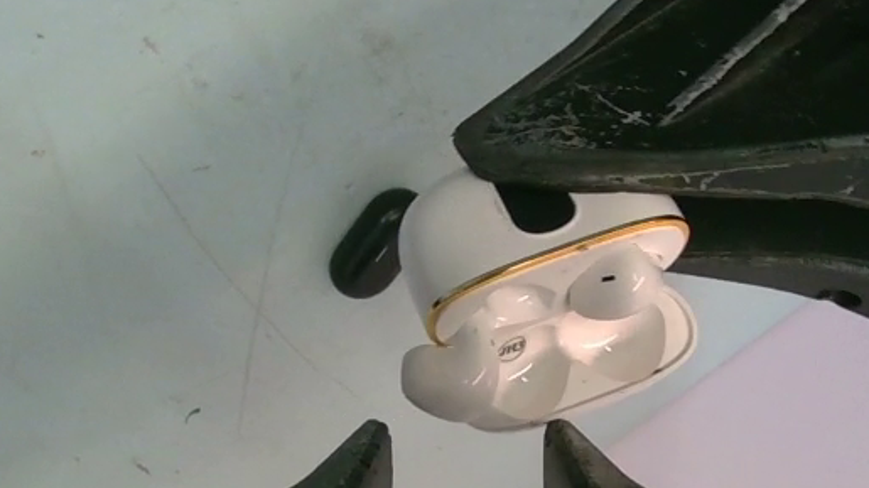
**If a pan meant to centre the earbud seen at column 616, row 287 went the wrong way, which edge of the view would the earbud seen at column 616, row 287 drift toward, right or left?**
right

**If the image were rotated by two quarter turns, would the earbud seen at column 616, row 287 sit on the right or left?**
left

